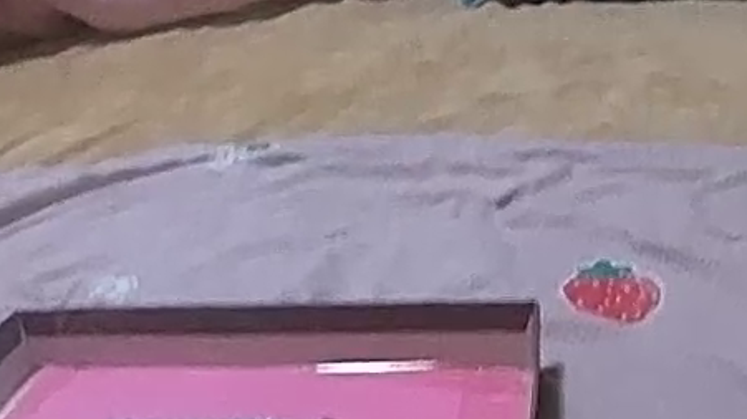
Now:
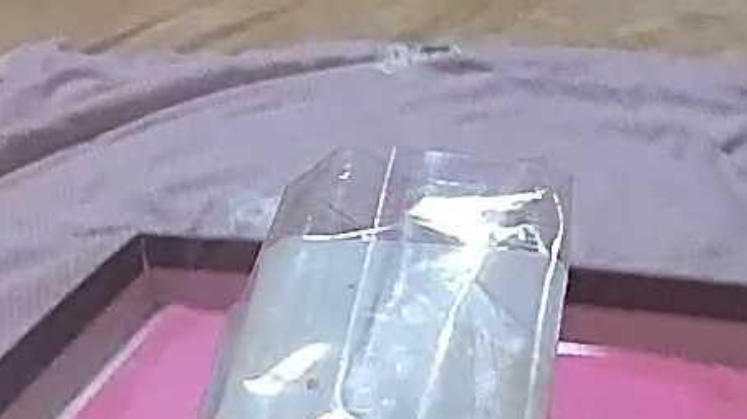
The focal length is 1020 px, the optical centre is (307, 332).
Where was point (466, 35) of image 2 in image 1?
[287, 132]
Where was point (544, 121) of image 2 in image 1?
[347, 198]
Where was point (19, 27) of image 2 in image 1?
out of view
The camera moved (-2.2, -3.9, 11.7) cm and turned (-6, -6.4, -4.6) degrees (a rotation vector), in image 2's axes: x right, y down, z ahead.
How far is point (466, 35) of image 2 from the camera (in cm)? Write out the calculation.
In image 1: (287, 132)
Lens distortion: too large to triangulate
Depth by eye ≈ 76.7 cm
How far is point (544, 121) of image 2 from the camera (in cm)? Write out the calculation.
In image 1: (347, 198)
Lens distortion: too large to triangulate
Depth by eye ≈ 58.8 cm
